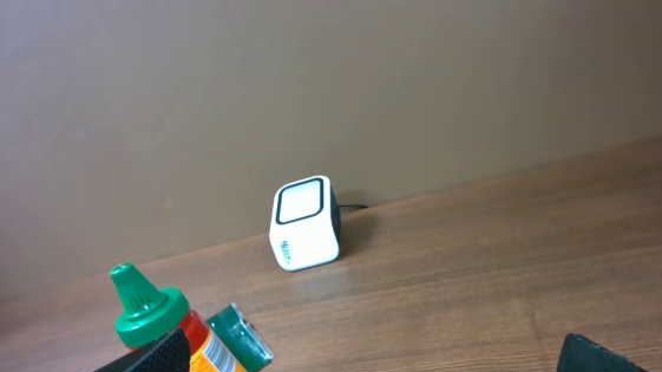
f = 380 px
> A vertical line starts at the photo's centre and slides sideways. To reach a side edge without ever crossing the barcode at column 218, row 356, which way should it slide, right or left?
right
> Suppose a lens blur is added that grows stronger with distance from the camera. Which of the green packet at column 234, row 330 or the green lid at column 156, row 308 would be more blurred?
the green packet
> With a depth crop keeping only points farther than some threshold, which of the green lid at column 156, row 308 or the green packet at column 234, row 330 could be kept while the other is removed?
the green packet
